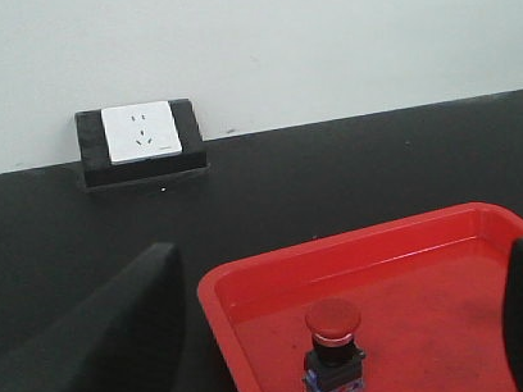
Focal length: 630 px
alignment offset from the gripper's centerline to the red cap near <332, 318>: 0.3 inches left; 8.3 inches down
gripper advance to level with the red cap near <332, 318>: 10.0 inches
